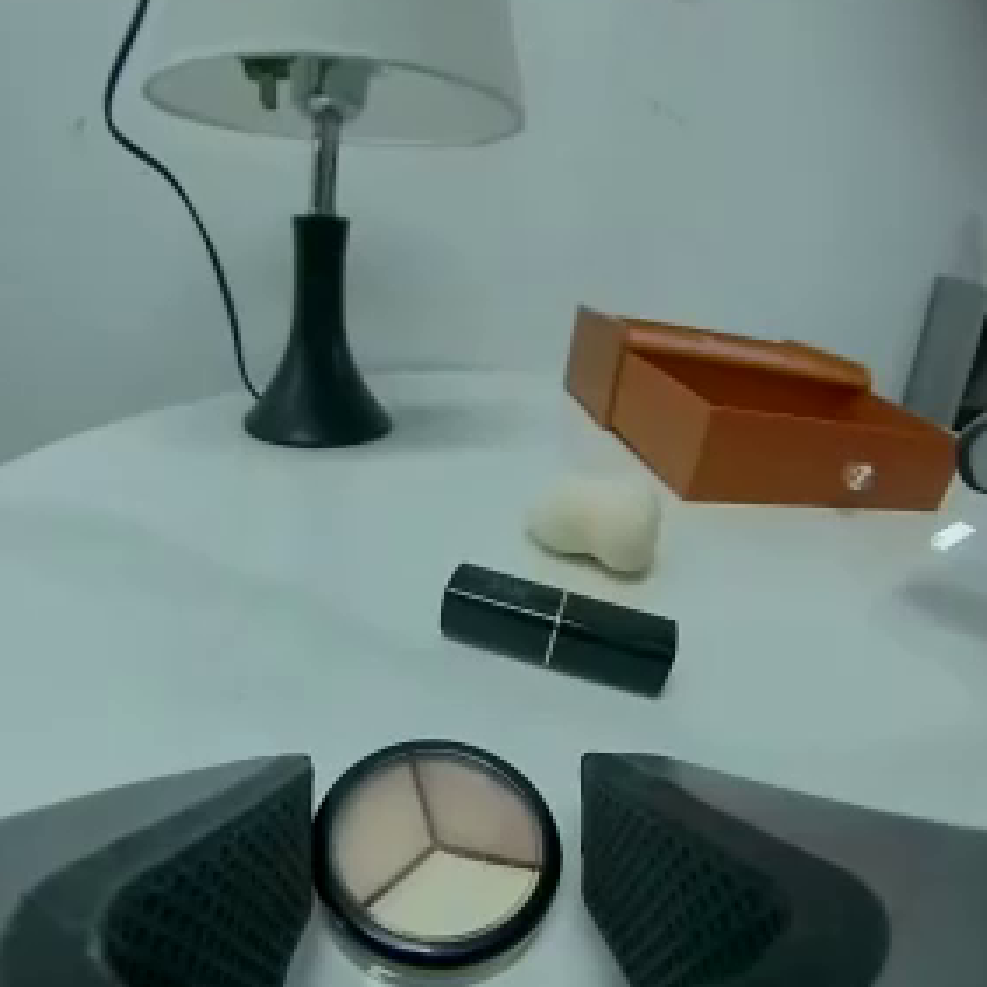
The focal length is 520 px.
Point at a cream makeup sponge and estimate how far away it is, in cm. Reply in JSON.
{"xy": [596, 519], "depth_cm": 20.9}
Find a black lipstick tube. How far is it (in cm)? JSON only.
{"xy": [561, 628], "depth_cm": 15.7}
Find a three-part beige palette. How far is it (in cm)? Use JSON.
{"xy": [439, 869], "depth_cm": 8.7}
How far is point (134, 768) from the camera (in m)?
0.115
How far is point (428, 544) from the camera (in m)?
0.228
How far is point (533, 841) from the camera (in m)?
0.091
